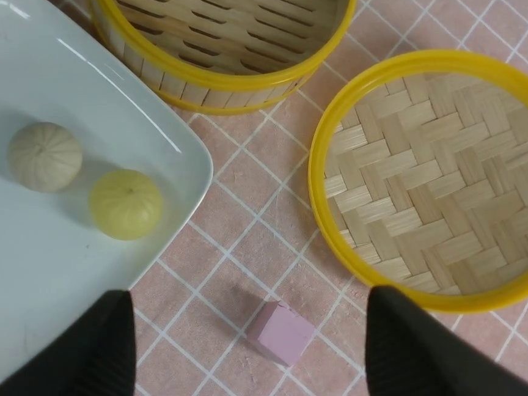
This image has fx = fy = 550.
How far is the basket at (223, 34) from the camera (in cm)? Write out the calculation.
True size ≈ 19.9 cm
Edges: (99, 35), (342, 35)
Size in pixels = 342 - 99 = 243 px
Distance from the camera = focal length · true size / size in pixels = 550 · 19.9 / 243 = 45.0 cm
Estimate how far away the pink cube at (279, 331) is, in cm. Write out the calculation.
True size ≈ 4.4 cm
Edges: (257, 316), (304, 349)
Size in pixels = √((304 - 257)² + (349 - 316)²) = 57 px
Distance from the camera = focal length · true size / size in pixels = 550 · 4.4 / 57 = 42.5 cm
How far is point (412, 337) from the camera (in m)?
0.09
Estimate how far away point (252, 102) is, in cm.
46.7
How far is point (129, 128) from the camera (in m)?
0.46
